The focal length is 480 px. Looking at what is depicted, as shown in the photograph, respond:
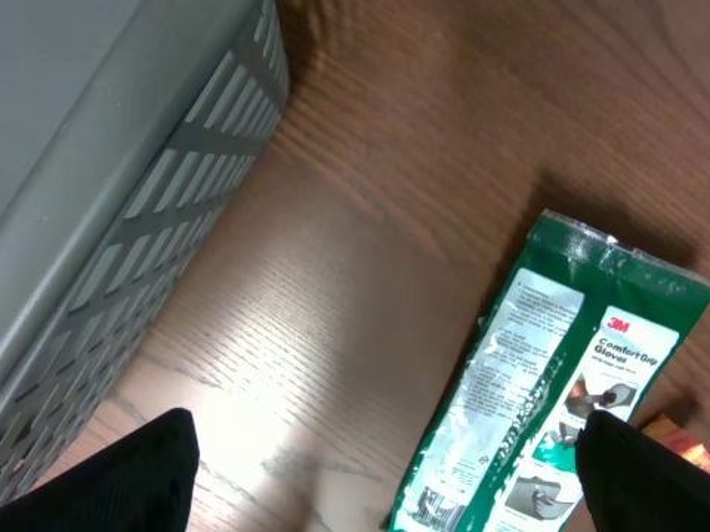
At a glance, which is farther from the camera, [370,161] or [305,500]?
[305,500]

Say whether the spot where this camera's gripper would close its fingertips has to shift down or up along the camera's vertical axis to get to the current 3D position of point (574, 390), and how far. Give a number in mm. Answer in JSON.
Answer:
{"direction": "down", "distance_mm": 58}

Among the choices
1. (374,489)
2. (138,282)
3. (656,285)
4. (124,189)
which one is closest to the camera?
(124,189)

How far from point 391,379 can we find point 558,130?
9.11 inches

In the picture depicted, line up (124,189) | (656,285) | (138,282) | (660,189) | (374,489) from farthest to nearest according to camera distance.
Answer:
1. (374,489)
2. (660,189)
3. (656,285)
4. (138,282)
5. (124,189)

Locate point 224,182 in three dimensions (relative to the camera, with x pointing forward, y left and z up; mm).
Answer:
(289, 77, 49)

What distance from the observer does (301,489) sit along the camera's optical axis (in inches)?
15.86

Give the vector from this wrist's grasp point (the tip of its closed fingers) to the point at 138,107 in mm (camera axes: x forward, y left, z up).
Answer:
(47, 67, 80)

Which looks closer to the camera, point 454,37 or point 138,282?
point 138,282

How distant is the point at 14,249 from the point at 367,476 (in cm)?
33.0

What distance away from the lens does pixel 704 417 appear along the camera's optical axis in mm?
376

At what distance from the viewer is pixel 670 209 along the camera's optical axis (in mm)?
355

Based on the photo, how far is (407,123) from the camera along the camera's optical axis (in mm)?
357

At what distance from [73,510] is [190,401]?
13.95 inches

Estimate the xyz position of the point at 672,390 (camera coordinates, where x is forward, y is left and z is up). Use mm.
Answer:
(375, -260, -102)

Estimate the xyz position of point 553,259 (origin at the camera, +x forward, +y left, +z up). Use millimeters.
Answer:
(328, -139, 5)

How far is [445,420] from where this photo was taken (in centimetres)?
36.7

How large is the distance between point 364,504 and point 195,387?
0.170 meters

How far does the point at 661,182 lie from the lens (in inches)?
13.87

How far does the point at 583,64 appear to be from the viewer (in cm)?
34.3

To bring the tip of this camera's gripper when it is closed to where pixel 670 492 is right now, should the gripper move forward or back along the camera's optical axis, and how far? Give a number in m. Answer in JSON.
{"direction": "back", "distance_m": 0.031}

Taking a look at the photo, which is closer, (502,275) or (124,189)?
(124,189)

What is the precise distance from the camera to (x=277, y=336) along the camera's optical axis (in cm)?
38.5

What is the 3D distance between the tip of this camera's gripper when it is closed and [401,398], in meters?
0.303

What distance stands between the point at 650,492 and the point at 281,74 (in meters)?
0.275

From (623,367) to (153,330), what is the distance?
1.176 feet

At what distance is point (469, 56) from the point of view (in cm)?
34.7
